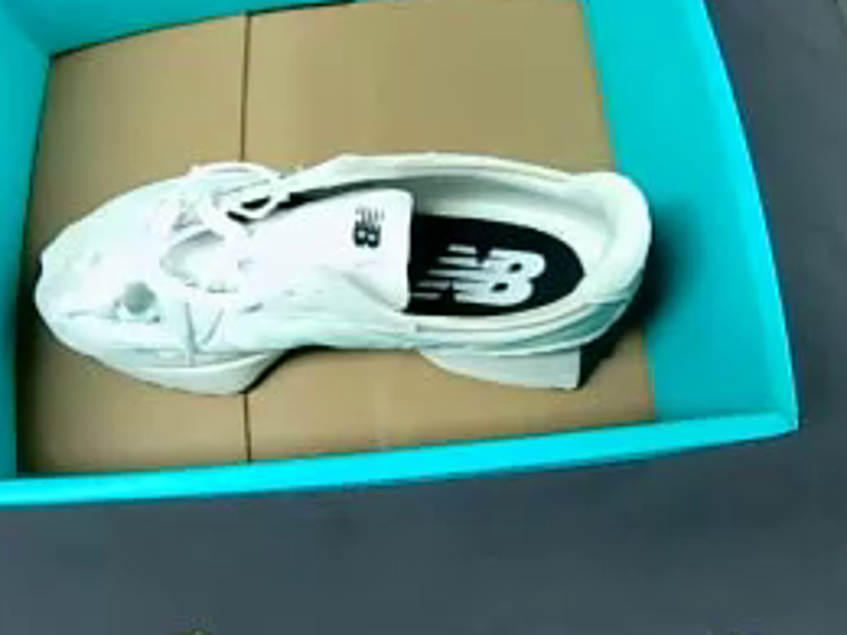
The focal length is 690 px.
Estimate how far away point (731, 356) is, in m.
0.250
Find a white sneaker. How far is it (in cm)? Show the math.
Pixel: (490, 265)
Opposite edges: (340, 159), (343, 348)
Size in the image = sqrt((343 - 340)**2 + (348 - 159)**2) = 189 px
True size ~ 7.6 cm
Depth = focal length * true size / size in the image = 690 * 7.6 / 189 = 27.7 cm
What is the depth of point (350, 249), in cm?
25.2
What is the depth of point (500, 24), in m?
0.372
